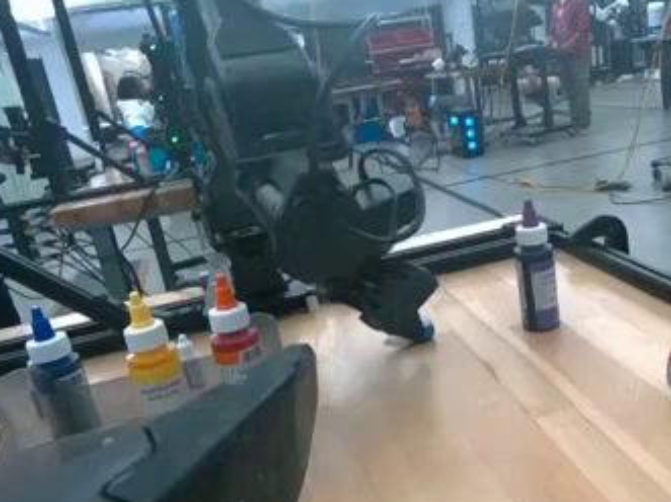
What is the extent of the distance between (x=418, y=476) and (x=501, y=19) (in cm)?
458.7

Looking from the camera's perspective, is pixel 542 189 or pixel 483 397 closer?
pixel 483 397

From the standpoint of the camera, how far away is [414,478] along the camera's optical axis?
410 millimetres

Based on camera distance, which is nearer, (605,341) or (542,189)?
(605,341)

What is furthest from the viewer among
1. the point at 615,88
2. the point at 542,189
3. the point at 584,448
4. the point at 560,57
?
the point at 615,88

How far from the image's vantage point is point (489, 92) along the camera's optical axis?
4.739m

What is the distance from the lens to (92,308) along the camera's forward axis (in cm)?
74.5

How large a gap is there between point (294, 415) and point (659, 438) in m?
0.370

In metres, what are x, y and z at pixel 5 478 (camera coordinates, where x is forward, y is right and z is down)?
(0.395, -0.183, 0.129)

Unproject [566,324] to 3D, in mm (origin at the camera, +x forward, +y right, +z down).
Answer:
(572, 211, 67)

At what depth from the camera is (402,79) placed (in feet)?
15.068

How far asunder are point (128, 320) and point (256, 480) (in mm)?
703

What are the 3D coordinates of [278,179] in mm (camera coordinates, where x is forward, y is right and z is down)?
(450, -36, -48)

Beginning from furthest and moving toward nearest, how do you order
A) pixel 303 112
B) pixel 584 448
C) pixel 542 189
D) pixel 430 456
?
pixel 542 189
pixel 303 112
pixel 430 456
pixel 584 448

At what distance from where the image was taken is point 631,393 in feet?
1.453

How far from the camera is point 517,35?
4.492 meters

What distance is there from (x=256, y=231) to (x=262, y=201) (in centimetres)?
28.8

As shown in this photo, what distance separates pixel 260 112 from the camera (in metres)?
0.455

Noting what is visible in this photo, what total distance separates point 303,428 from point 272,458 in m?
0.013

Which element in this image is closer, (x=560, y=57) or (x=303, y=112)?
(x=303, y=112)

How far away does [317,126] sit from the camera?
1.519ft

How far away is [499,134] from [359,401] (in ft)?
15.273

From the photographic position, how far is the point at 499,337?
22.85 inches
